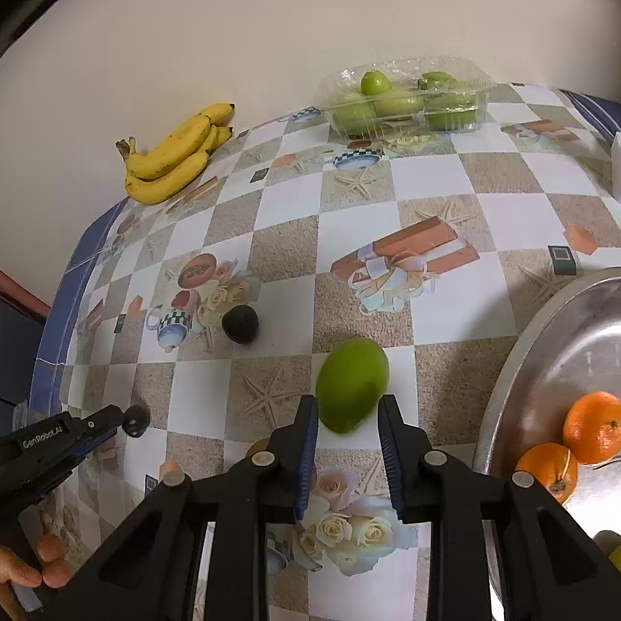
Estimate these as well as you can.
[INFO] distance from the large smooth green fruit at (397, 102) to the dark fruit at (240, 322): 25 cm
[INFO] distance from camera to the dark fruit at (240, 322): 20 cm
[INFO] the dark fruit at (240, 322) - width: 3 cm
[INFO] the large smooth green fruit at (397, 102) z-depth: 22 cm
